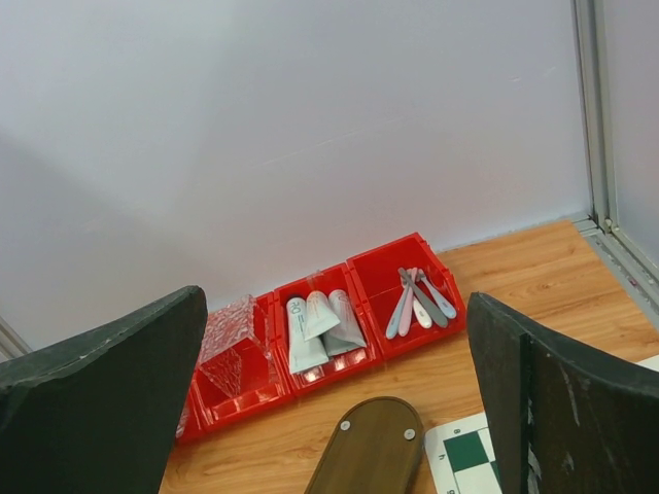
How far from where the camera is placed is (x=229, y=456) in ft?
1.808

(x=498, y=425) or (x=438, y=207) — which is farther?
(x=438, y=207)

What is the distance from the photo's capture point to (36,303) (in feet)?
3.052

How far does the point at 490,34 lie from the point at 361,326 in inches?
17.53

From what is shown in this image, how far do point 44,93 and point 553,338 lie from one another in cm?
83.4

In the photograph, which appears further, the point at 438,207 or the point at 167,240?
the point at 167,240

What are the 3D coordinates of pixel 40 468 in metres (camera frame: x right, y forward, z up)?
(-0.047, 0.074, -0.036)

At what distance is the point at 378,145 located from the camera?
70.3 cm

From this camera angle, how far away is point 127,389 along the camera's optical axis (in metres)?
0.100

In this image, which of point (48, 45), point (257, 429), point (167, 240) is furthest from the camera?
point (167, 240)

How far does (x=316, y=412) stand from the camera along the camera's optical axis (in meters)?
0.557

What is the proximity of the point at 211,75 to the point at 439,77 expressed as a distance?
34.1cm

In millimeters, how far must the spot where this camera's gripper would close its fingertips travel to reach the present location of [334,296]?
502

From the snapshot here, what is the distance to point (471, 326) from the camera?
13.8 cm

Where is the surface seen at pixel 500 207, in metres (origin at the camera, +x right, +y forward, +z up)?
(0.292, 0.735, 0.067)

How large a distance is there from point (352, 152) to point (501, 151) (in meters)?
0.238

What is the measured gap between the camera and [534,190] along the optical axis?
2.343 feet

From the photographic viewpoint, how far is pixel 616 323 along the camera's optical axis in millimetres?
496

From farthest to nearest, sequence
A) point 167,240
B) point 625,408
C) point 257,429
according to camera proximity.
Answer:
point 167,240, point 257,429, point 625,408

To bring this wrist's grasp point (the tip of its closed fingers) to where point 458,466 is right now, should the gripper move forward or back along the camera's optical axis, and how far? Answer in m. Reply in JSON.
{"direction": "forward", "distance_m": 0.277}

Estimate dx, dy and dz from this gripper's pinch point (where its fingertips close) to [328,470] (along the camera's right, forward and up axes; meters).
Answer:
(-0.002, 0.301, -0.211)

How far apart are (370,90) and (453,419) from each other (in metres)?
0.470

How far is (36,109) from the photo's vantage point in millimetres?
726

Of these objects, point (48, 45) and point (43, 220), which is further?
point (43, 220)

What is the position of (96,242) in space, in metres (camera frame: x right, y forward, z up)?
(-0.434, 0.844, 0.009)

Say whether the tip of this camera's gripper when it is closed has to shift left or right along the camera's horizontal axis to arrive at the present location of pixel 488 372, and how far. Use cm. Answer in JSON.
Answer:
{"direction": "right", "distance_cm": 4.2}

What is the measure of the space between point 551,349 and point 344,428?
17.16 inches
